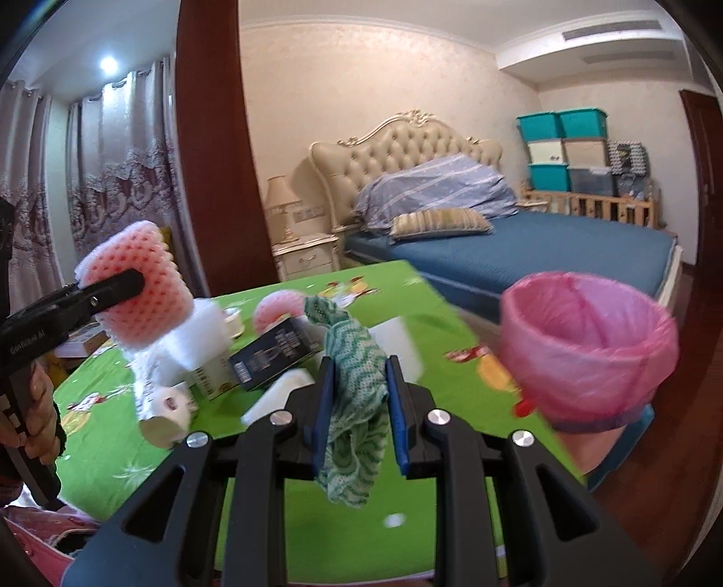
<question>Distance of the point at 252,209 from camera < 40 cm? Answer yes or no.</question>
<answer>no</answer>
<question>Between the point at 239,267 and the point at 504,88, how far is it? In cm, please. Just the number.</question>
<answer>376.7</answer>
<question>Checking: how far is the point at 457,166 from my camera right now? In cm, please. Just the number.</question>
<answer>188.8</answer>
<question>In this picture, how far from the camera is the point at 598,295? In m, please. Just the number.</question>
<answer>0.312</answer>
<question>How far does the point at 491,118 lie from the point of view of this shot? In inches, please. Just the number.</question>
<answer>98.1</answer>
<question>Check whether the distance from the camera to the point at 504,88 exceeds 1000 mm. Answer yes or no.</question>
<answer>yes</answer>
